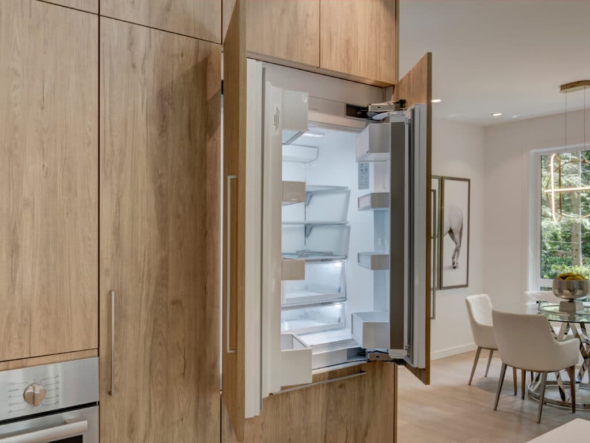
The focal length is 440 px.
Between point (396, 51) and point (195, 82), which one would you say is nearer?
point (195, 82)

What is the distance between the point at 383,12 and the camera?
215 centimetres

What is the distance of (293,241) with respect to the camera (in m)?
2.05

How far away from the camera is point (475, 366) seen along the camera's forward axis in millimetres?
4410

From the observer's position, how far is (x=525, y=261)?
18.0ft

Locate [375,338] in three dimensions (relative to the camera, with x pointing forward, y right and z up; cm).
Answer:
(201, 36, -53)

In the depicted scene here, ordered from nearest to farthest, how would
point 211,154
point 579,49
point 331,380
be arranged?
point 211,154 → point 331,380 → point 579,49

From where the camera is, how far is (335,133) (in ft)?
6.91

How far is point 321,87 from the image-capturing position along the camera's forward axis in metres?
2.01

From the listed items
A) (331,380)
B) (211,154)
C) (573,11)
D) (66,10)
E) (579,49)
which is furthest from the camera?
(579,49)

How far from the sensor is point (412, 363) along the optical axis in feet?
6.23

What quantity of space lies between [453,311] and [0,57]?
5.36 metres

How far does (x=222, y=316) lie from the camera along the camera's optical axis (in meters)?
1.68

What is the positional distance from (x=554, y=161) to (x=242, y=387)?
211 inches

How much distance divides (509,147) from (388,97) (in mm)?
4230

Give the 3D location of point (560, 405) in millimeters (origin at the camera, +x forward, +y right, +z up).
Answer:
(3816, 2279, -1576)

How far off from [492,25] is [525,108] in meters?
2.45

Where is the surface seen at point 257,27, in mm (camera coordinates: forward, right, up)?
(1803, -151, 787)

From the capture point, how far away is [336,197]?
214cm

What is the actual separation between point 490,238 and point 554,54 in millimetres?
2934

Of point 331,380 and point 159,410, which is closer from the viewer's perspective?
point 159,410

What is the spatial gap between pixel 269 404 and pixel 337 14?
1747 millimetres
